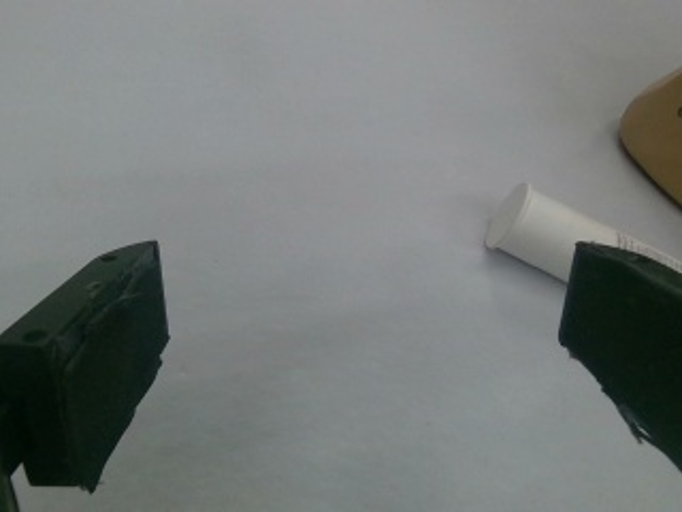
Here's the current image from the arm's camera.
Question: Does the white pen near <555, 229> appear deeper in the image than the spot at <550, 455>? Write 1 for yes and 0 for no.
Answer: 1

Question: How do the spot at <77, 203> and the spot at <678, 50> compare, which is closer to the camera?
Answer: The spot at <77, 203>

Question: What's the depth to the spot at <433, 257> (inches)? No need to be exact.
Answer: 7 inches

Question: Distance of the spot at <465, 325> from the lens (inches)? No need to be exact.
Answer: 6 inches

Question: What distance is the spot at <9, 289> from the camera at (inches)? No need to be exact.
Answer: 5 inches

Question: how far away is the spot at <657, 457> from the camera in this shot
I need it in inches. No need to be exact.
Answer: 6 inches

